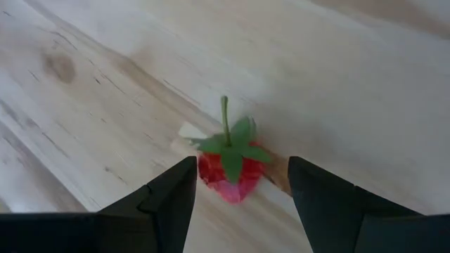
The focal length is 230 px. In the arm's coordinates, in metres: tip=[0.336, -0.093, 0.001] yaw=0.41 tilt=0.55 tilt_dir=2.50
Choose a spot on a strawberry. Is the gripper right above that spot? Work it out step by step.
Strawberry: pixel (231, 169)
Going straight down, the gripper lands at: (251, 167)
Error right in the image ≈ -0.009 m
Error up in the image ≈ 0.000 m
Image right, in the arm's axes = (cos(yaw), sin(yaw)) = (cos(0.41), sin(0.41)) = (0.917, 0.399)
Image up, in the arm's axes = (-sin(yaw), cos(yaw)) = (-0.399, 0.917)
Move = error right × image right + error up × image up = -0.009 × (0.917, 0.399) + 0.000 × (-0.399, 0.917) = (-0.008, -0.004) m
New position = tip + move = (0.336, -0.093) + (-0.008, -0.004) = (0.328, -0.097) m
Distance to move = √((-0.008)² + (-0.004)²) = 0.009 m
Lined up (within 0.02 m)? 0.009 < 0.02, so yes
